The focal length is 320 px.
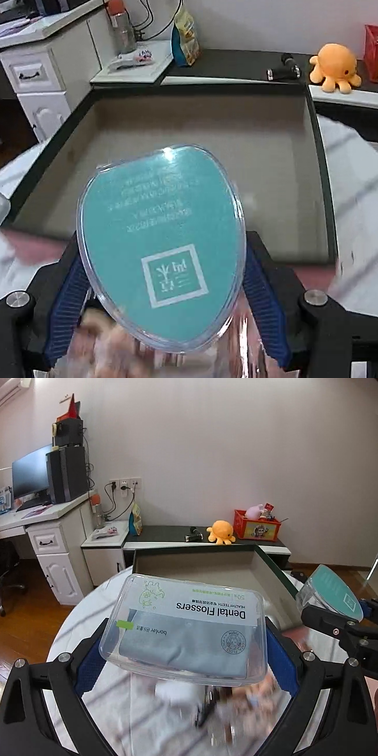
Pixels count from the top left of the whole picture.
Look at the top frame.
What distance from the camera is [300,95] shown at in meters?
0.35

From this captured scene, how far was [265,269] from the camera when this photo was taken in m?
0.09

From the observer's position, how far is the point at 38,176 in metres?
0.31

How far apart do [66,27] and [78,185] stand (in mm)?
985

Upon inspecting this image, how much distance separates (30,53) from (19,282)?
1.02m

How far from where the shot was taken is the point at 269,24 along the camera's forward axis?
3.883ft

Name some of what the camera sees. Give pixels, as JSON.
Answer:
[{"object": "teal oval clear-cased box", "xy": [163, 249]}]

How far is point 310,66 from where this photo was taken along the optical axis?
1.10 metres

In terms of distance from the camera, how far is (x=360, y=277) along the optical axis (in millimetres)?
230

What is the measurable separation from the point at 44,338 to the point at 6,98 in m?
2.50

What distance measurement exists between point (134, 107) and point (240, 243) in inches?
13.70

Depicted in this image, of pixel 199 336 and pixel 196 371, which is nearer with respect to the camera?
pixel 199 336

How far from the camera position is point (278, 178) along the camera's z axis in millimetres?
319

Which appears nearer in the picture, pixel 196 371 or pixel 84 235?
pixel 84 235

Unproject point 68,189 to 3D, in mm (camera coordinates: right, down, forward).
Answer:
(-136, 2, 347)

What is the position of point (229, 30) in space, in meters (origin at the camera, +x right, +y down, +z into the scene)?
(0.185, -0.680, 1.258)

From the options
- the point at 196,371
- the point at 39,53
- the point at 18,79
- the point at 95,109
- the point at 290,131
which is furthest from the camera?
the point at 18,79

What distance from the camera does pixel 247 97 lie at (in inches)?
14.44
